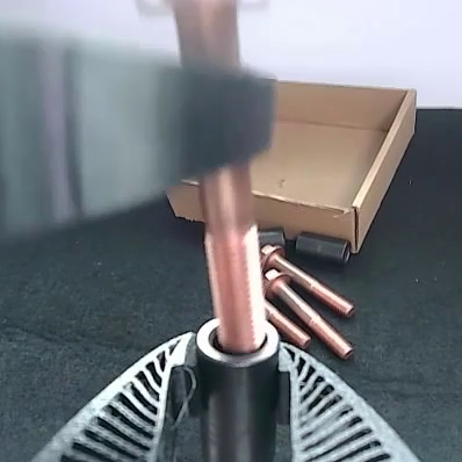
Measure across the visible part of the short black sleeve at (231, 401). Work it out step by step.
Physical size ≈ 1.9 cm
Opposite edges: (199, 401), (279, 401)
Size in pixels = 279 - 199 = 80 px
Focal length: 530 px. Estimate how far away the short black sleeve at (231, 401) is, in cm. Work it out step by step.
Distance from the camera = focal length * physical size / size in pixels = 530 * 1.9 / 80 = 12.6 cm
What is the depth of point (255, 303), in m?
0.12
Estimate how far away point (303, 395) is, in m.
0.11
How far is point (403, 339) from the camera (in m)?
0.33
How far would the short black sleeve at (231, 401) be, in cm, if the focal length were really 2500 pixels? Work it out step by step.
Distance from the camera = focal length * physical size / size in pixels = 2500 * 1.9 / 80 = 59.4 cm
